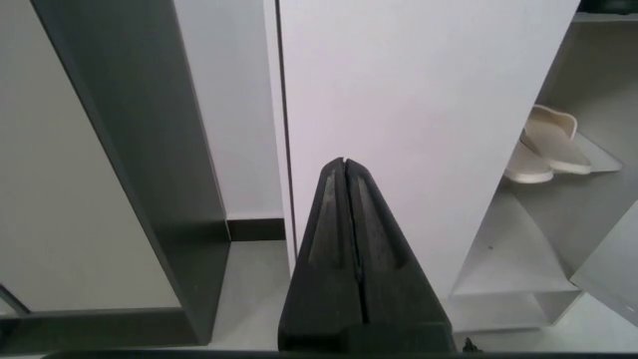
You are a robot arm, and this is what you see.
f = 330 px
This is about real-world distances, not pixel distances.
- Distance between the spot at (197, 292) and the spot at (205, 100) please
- about 33.3 cm
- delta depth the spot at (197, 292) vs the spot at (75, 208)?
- about 18.1 cm
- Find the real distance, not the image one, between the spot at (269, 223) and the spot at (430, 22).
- about 58.5 cm
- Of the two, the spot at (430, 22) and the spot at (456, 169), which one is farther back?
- the spot at (456, 169)
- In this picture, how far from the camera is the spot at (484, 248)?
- about 60.1 cm
